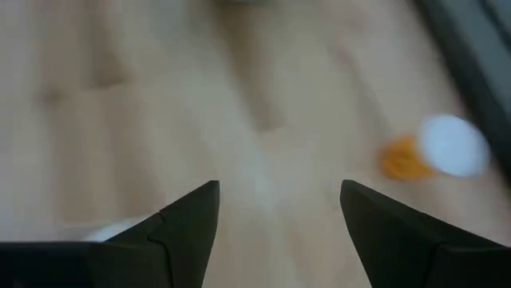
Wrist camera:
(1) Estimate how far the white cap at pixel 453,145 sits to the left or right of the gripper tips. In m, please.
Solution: Maybe 0.136 metres right.
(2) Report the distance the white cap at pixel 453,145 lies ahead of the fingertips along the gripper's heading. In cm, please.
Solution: That'd be 8.4 centimetres.
